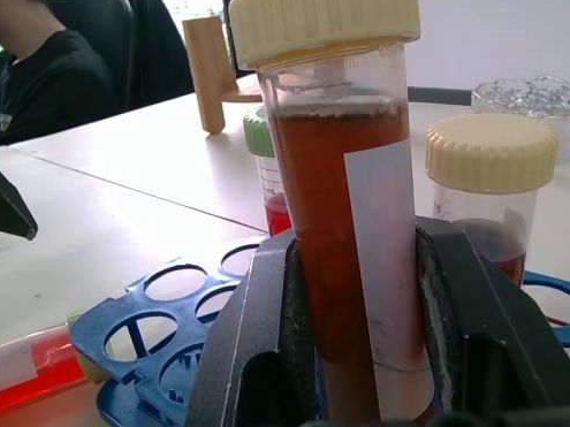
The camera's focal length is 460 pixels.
**the cream cap at (326,15) further than 2 inches from cam
Answer in JSON.**
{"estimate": true}

**Does the surface at (240,218) appear deeper in the image than the surface at (394,5)? Answer in JSON.**
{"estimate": true}

**Find how much deeper the surface at (190,333) is than the surface at (342,182) in this image. (in inches) Answer in JSON.**
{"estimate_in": 3.5}

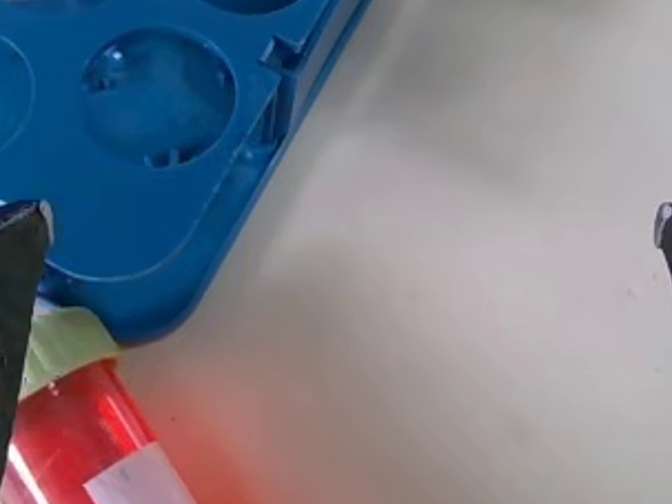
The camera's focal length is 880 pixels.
**the green cap at (69,345) further than 3 inches from cam
Answer in JSON.**
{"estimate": true}

**Does the surface at (114,12) appear deeper in the image than the surface at (528,23)? Answer in JSON.**
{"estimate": false}

**Find how much deeper the surface at (364,36) is than the surface at (32,105) in this image. (in inches) Answer in JSON.**
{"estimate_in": 2.4}

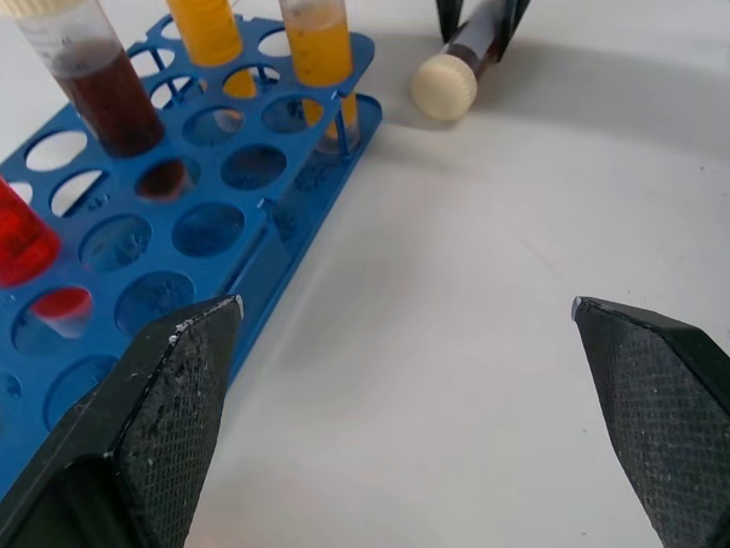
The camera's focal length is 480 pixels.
**the rack at (216,226) further than 14 inches from cam
Answer in JSON.**
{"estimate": false}

**Find how much deeper the surface at (56,410) is than the surface at (186,321) in this image. (in inches) Answer in JSON.**
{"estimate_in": 2.9}

